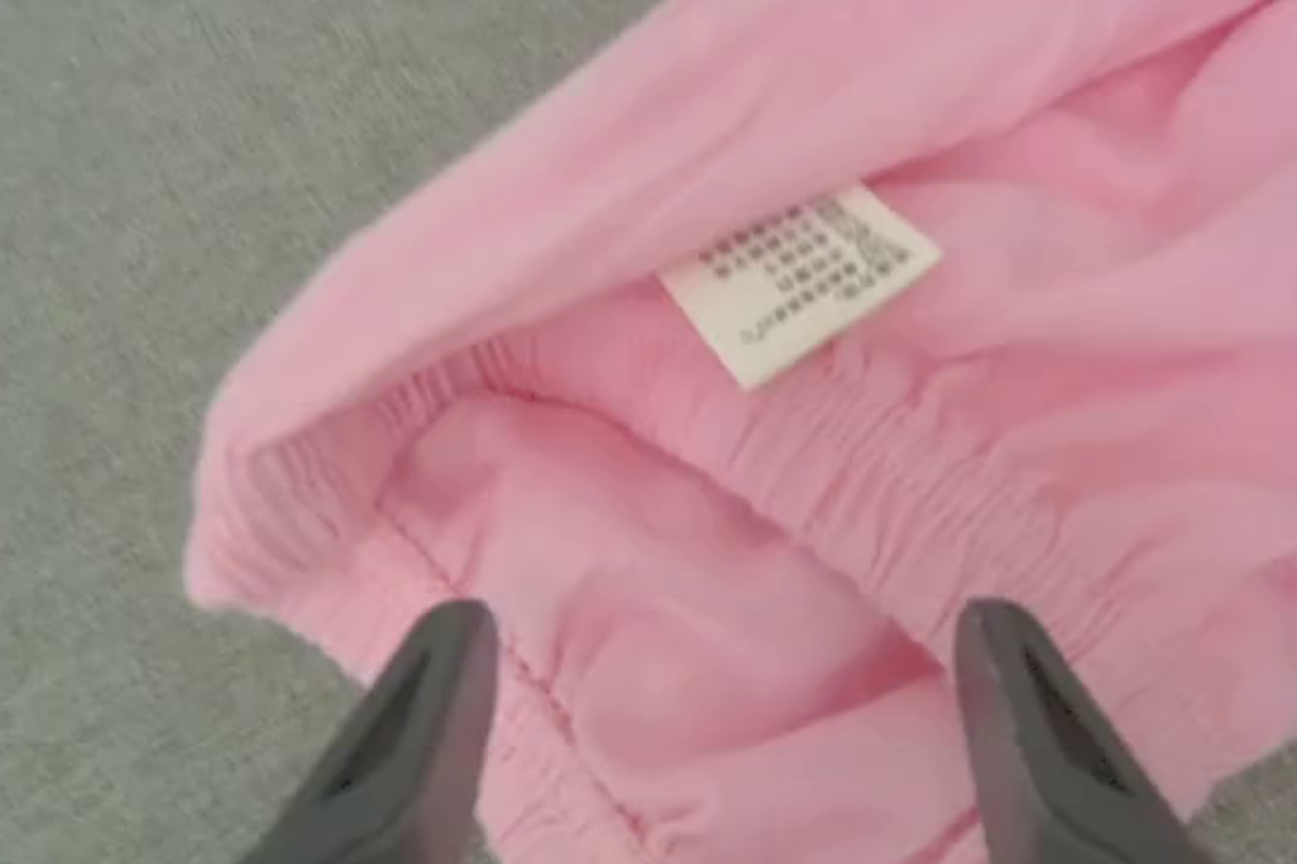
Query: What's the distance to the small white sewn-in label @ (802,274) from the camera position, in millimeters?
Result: 158 mm.
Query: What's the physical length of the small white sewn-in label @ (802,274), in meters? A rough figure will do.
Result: 0.03 m.
